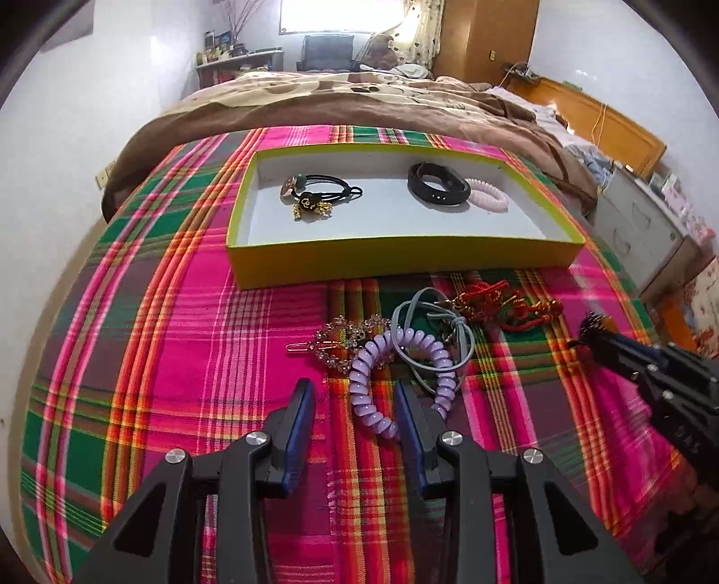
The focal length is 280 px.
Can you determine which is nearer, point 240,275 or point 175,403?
point 175,403

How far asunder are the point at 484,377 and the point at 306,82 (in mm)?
1133

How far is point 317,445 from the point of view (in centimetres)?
11.2

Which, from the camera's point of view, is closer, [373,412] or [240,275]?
[373,412]

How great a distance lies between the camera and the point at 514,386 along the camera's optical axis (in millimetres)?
134

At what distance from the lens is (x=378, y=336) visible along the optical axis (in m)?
0.133

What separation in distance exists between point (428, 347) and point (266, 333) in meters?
0.085

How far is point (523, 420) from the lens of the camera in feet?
0.400

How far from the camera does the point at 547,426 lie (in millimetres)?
119

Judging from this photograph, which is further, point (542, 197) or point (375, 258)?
point (542, 197)

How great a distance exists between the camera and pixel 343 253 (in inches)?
5.80

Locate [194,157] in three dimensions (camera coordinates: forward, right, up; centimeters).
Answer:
(27.8, -21.4, 20.8)

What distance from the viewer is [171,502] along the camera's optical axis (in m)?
0.046

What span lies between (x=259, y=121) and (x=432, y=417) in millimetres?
750

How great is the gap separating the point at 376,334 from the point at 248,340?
0.224ft

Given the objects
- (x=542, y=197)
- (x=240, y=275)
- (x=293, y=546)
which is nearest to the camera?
(x=293, y=546)

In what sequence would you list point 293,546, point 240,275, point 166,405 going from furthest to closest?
point 240,275
point 166,405
point 293,546

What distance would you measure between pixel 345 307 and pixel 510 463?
11.6 cm

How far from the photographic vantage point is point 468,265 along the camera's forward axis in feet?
0.574

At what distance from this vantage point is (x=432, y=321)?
0.153 meters

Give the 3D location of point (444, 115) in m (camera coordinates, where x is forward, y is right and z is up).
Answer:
(0.695, 0.287, 0.646)

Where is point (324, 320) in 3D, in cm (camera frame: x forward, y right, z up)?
(15.1, -1.7, -0.3)

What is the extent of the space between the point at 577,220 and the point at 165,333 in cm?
45.4
